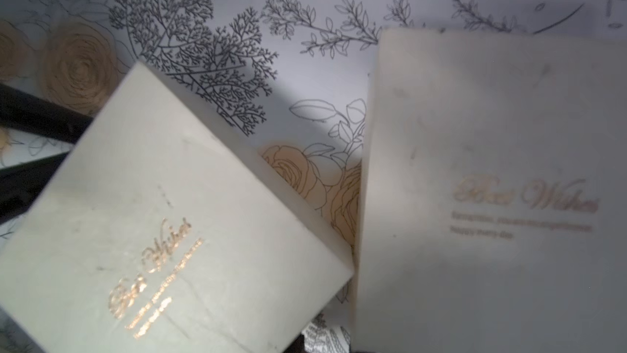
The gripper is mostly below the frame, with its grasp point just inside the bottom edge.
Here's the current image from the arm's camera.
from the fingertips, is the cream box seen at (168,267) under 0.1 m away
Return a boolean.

True

